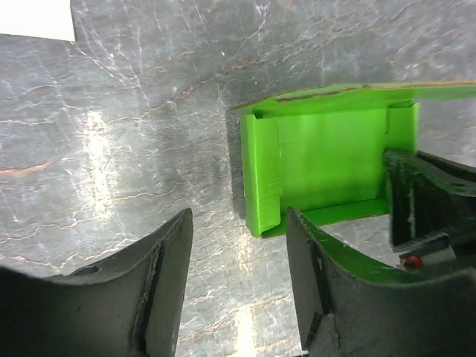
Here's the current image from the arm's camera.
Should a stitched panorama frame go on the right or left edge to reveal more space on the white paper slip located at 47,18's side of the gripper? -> Left.
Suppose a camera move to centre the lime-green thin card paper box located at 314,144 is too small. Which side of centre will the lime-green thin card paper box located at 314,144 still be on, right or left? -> Right.
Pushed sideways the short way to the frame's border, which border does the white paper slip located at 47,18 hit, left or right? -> Left.
